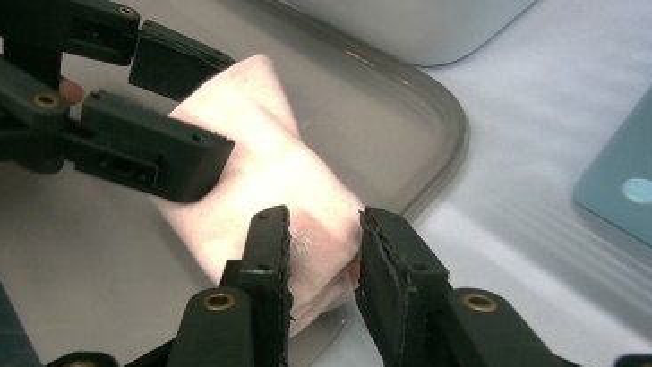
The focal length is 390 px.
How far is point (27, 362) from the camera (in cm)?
13.6
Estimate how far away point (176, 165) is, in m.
0.093
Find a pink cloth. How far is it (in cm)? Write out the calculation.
Pixel: (276, 174)
Endpoints: (188, 248), (324, 161)
Span in the image = sqrt((324 - 188)**2 + (248 - 161)**2) = 161 px
True span ~ 4.4 cm
Depth = focal length * true span / span in the image = 390 * 4.4 / 161 = 10.7 cm
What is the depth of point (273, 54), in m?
0.195
